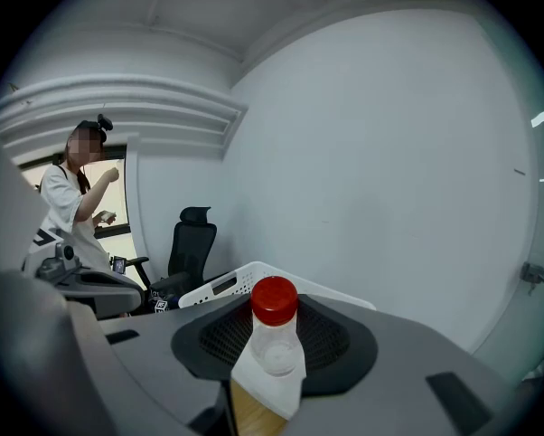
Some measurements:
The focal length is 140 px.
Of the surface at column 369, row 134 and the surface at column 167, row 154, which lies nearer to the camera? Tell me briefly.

the surface at column 369, row 134

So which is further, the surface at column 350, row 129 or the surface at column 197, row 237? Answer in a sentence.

The farther one is the surface at column 197, row 237.

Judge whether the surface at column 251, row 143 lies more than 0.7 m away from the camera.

yes

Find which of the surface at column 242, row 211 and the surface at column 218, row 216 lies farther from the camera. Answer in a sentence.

The surface at column 218, row 216 is further away.

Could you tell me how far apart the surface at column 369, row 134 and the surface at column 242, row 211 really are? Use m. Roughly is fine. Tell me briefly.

Somewhere around 1.15 m.

